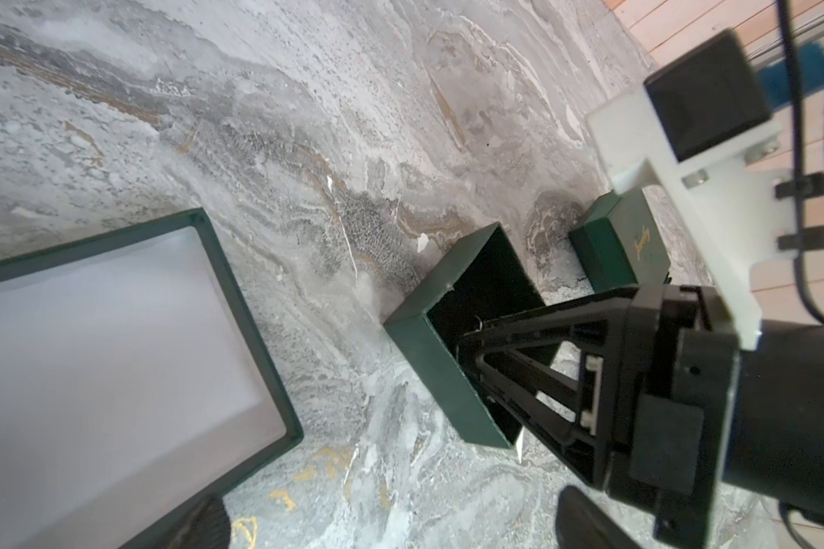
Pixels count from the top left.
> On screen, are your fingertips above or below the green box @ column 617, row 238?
Below
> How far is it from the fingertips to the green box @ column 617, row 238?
About 275 mm
